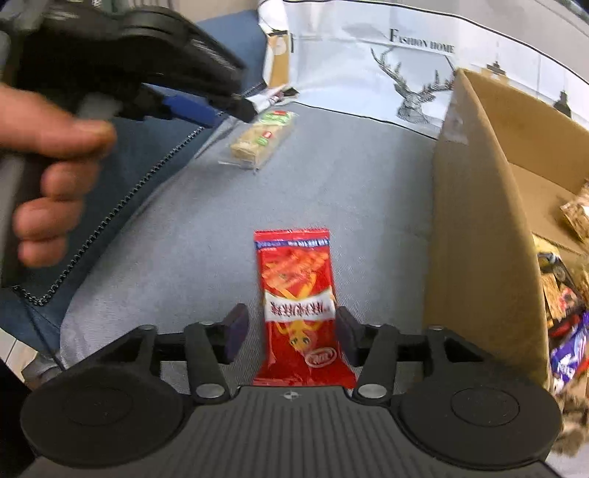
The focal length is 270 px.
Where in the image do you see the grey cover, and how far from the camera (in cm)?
[166, 257], 20.5 cm

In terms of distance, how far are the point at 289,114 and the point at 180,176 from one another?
6.46 inches

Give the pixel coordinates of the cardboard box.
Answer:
[479,239]

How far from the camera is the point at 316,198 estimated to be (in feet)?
0.827

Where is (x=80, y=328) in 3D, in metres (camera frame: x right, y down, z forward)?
(-0.168, 0.064, 0.162)

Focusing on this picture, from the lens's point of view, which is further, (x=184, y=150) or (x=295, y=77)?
(x=295, y=77)

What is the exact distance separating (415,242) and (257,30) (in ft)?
1.360

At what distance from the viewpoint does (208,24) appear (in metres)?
0.275

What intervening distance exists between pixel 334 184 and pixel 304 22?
41.5 cm

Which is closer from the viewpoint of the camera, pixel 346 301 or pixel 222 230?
pixel 346 301

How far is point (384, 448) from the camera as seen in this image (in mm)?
39

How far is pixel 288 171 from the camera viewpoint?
0.925 feet

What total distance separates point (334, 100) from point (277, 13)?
203mm

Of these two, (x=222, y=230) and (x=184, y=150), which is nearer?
(x=222, y=230)

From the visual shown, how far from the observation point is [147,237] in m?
0.216

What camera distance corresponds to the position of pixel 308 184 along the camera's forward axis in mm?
267

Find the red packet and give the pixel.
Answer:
(298, 305)

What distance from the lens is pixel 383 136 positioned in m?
0.336

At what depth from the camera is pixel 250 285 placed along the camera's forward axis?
0.193 metres

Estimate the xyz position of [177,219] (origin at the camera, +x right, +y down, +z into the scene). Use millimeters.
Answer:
(-105, -26, 232)
